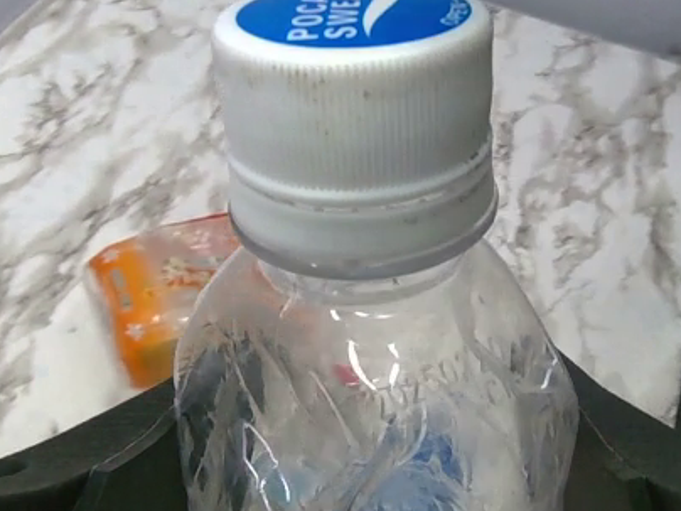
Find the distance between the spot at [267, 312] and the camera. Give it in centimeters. Its depth is about 8.7 centimeters.
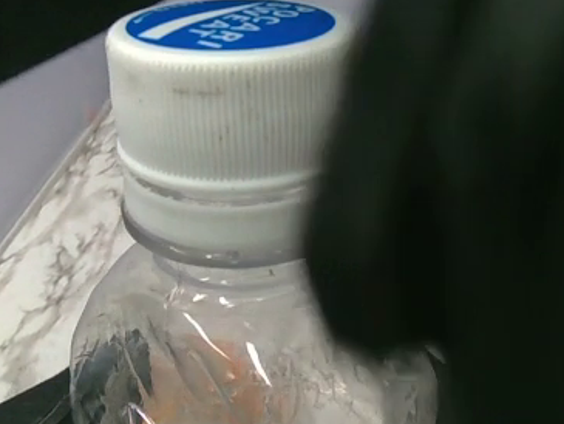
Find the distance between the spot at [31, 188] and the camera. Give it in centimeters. Its depth is about 83.4 centimeters.
